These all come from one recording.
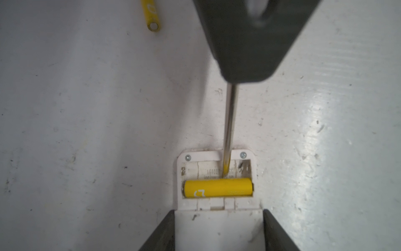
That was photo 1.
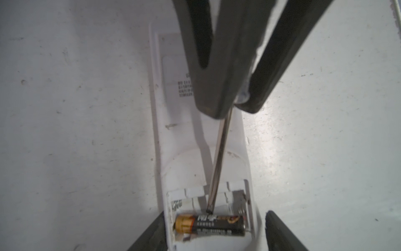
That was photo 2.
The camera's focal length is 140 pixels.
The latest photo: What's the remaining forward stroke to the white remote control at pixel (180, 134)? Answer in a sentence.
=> Along the tool axis, the white remote control at pixel (180, 134) sits beyond the tool tip by 1.9cm.
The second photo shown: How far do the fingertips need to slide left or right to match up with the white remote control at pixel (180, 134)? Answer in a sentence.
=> The horizontal offset in the image from the tool tip to the white remote control at pixel (180, 134) is 2.1cm left.
